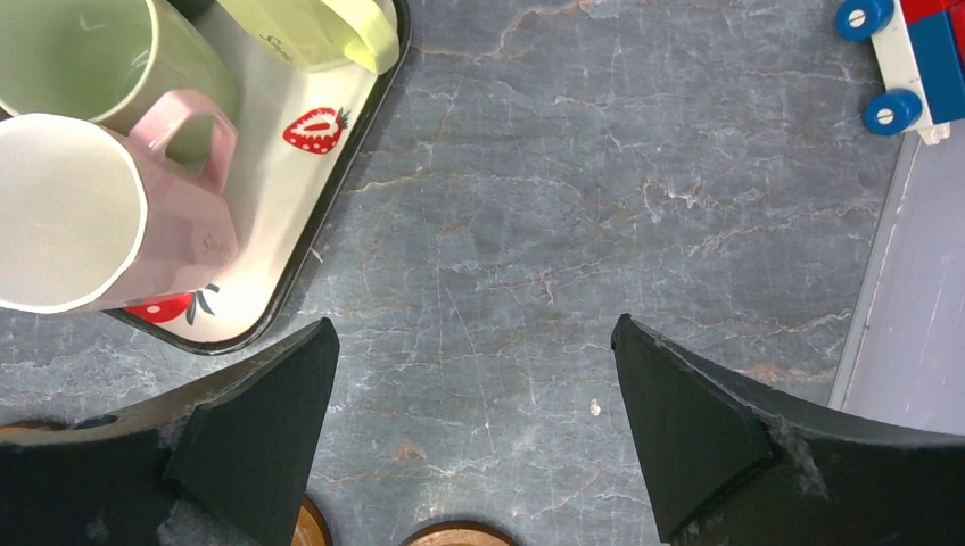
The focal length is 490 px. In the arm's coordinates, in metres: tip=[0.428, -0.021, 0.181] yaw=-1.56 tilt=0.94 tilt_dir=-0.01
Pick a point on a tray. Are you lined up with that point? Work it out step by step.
Tray: pixel (286, 179)
Spot straight below the gripper: (467, 313)
Error right in the picture ≈ -0.117 m
Error up in the picture ≈ 0.085 m
Picture right, in the arm's axes = (cos(yaw), sin(yaw)) = (cos(-1.56), sin(-1.56)) = (0.011, -1.000)
Picture up, in the arm's axes = (-sin(yaw), cos(yaw)) = (1.000, 0.011)
Move = error right × picture right + error up × picture up = -0.117 × (0.011, -1.000) + 0.085 × (1.000, 0.011) = (0.084, 0.118) m
Target = tip + move = (0.428, -0.021) + (0.084, 0.118) = (0.512, 0.097) m
Distance to move = √(0.084² + 0.118²) = 0.145 m
Lined up (within 0.02 m)? 0.145 ≥ 0.02, so no
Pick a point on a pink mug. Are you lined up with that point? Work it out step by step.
Pink mug: pixel (118, 238)
Spot straight below the gripper: (467, 313)
Error right in the picture ≈ -0.197 m
Error up in the picture ≈ 0.043 m
Picture right, in the arm's axes = (cos(yaw), sin(yaw)) = (cos(-1.56), sin(-1.56)) = (0.011, -1.000)
Picture up, in the arm's axes = (-sin(yaw), cos(yaw)) = (1.000, 0.011)
Move = error right × picture right + error up × picture up = -0.197 × (0.011, -1.000) + 0.043 × (1.000, 0.011) = (0.041, 0.197) m
Target = tip + move = (0.428, -0.021) + (0.041, 0.197) = (0.469, 0.176) m
Distance to move = √(0.041² + 0.197²) = 0.201 m
Lined up (within 0.02 m)? 0.201 ≥ 0.02, so no
